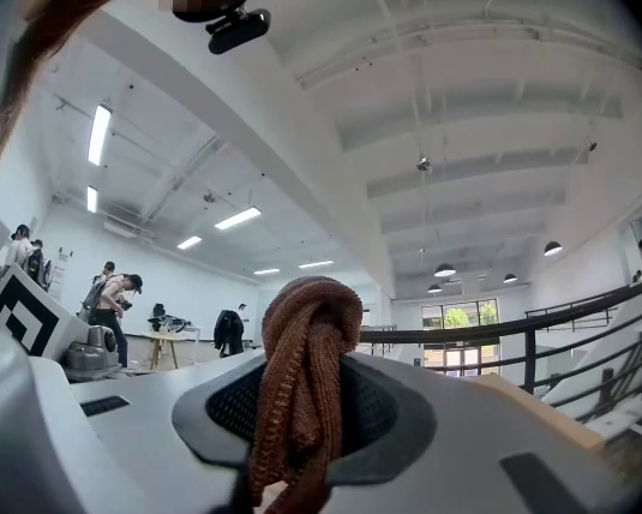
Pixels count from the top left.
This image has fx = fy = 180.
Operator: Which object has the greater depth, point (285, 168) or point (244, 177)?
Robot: point (244, 177)
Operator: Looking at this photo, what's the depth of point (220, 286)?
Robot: 6.72 m
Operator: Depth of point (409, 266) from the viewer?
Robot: 6.31 m
